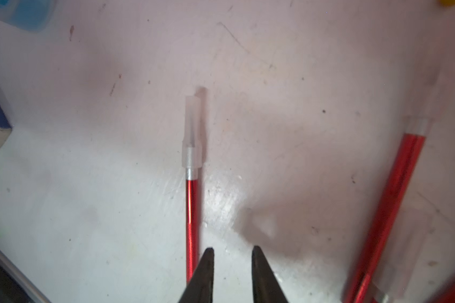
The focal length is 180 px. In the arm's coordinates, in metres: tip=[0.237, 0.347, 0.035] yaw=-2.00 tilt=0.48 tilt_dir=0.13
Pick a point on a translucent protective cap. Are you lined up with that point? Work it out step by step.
Translucent protective cap: pixel (411, 226)
Going straight down, the gripper lands at: (244, 236)
Offset right in the image ≈ 0.087 m
Offset up in the image ≈ 0.017 m
Image right, in the arm's axes = (cos(yaw), sin(yaw)) = (cos(-2.00), sin(-2.00)) = (-0.416, -0.909)
Image up, in the arm's axes = (-sin(yaw), cos(yaw)) = (0.909, -0.416)
Move = offset right × image right + offset up × image up = 0.087 × (-0.416, -0.909) + 0.017 × (0.909, -0.416) = (-0.021, -0.086) m
New position = tip + move = (0.237, 0.347) + (-0.021, -0.086) = (0.216, 0.261) m
Distance to move = √((-0.021)² + (-0.086)²) = 0.089 m
Lined up (within 0.02 m)? 0.089 ≥ 0.02, so no
